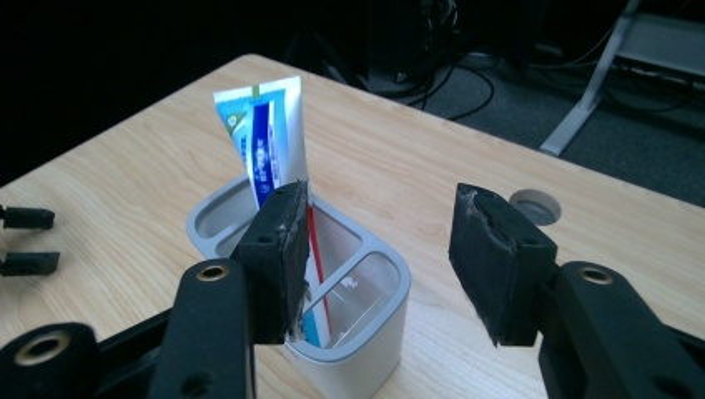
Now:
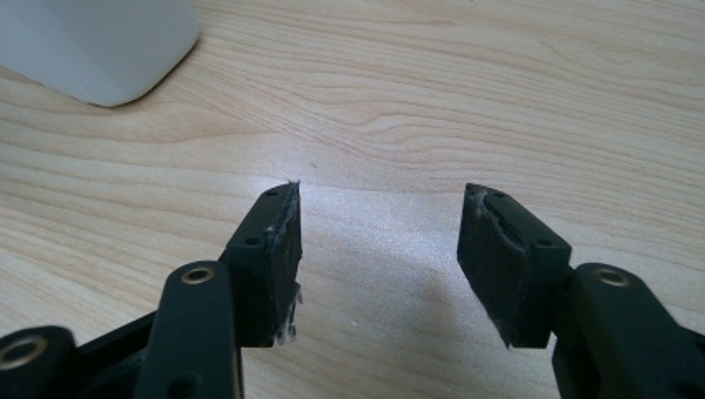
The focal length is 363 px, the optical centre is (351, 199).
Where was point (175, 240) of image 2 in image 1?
out of view
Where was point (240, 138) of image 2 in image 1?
out of view
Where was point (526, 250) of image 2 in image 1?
on the gripper
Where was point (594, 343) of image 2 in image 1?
on the gripper
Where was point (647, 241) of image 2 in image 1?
out of view
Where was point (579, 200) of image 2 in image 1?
out of view
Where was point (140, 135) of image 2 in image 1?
out of view
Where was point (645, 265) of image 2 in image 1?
out of view
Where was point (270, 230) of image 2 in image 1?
on the gripper
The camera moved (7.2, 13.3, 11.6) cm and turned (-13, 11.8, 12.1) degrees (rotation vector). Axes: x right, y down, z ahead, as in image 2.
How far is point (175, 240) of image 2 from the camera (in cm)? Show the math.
Match in image 1: out of view, so can't triangulate
Estimated depth ≈ 13.5 cm
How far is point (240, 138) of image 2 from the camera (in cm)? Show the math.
Match in image 1: out of view, so can't triangulate
Estimated depth ≈ 15.6 cm
